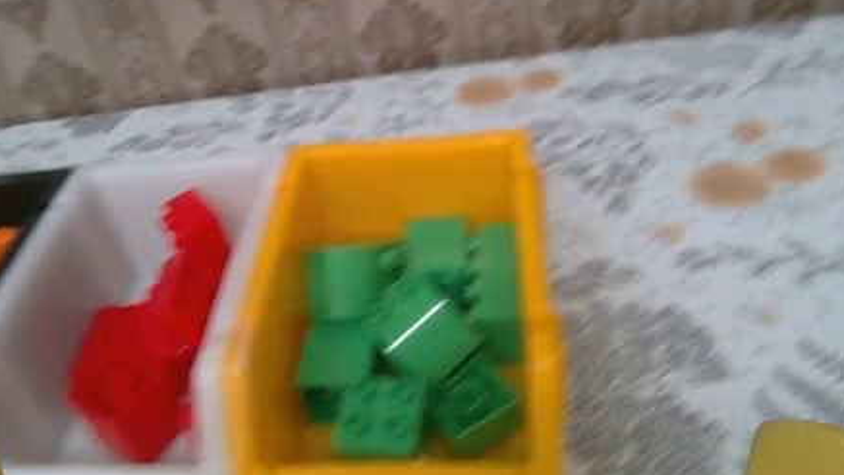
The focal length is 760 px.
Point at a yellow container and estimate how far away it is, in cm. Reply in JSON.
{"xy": [346, 194], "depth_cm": 38.7}
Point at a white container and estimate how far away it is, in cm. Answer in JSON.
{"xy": [97, 248], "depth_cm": 40.0}
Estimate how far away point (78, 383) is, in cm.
34.3
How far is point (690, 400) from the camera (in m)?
0.320
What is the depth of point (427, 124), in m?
0.522
